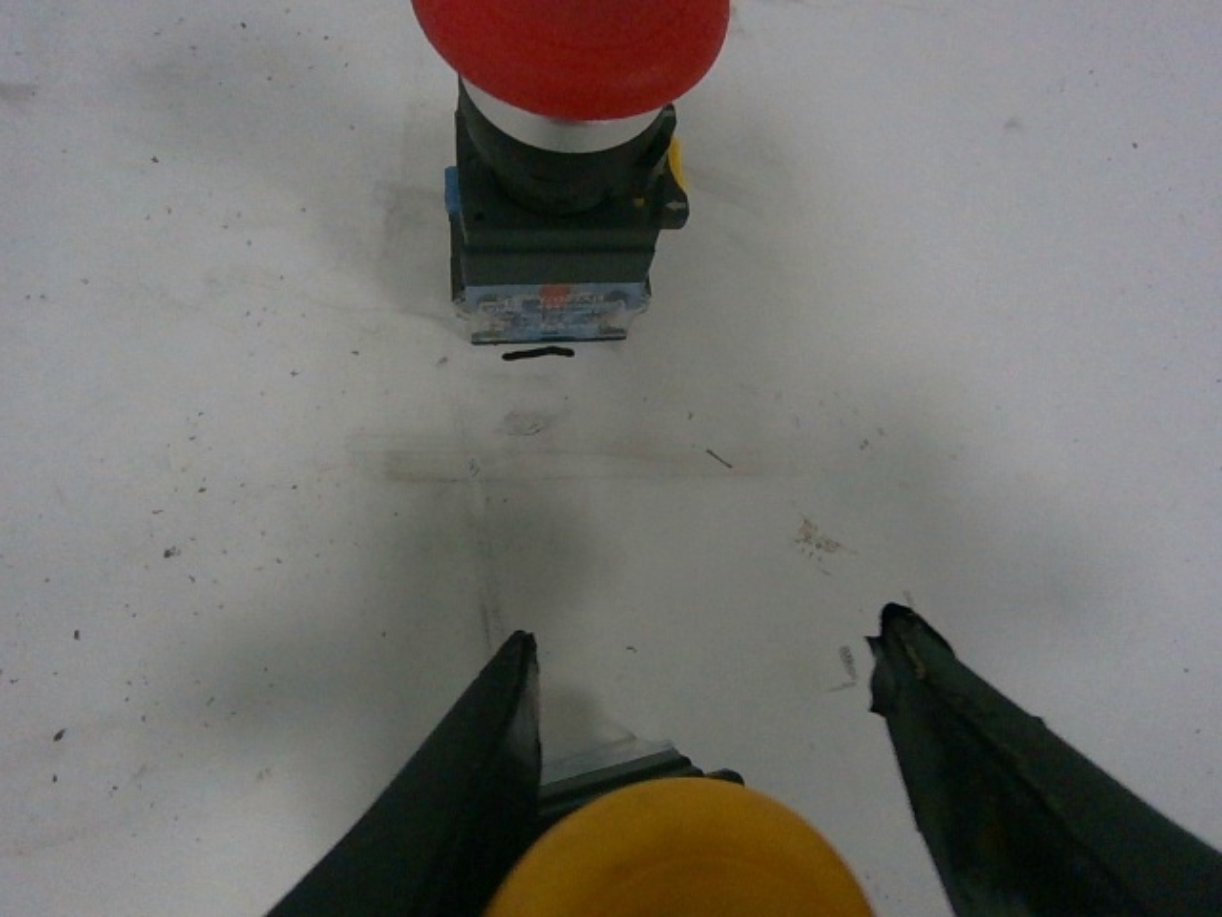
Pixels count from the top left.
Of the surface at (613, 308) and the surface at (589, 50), the surface at (589, 50) is higher.
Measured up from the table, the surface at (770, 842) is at 7.5 cm.
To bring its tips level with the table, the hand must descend 4.9 cm.
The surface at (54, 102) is 0.0 cm above the table.
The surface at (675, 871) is 7.7 cm above the table.
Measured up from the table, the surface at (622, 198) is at 4.3 cm.
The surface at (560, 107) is 7.3 cm above the table.
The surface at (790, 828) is 7.3 cm above the table.
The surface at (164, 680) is 0.0 cm above the table.
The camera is 14.9 cm above the table.
